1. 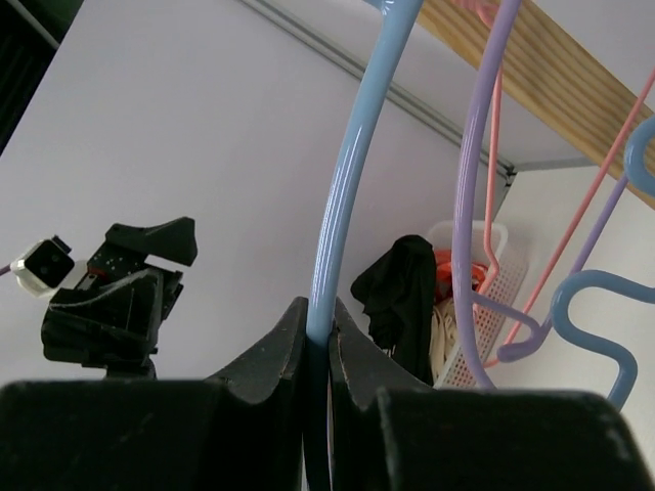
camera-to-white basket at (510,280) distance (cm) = 71.9
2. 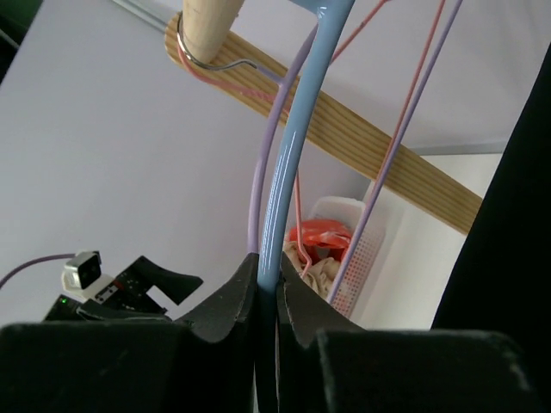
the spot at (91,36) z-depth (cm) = 78.5
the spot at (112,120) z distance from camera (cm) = 82.4
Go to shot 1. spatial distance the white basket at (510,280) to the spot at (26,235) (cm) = 89.4
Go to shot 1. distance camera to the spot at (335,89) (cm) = 84.7
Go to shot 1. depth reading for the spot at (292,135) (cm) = 83.9
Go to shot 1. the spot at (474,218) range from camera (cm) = 98.0
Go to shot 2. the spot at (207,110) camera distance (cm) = 88.9
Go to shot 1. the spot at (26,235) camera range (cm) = 73.8
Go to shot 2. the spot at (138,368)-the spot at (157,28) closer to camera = spot at (138,368)
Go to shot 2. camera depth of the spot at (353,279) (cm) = 79.4
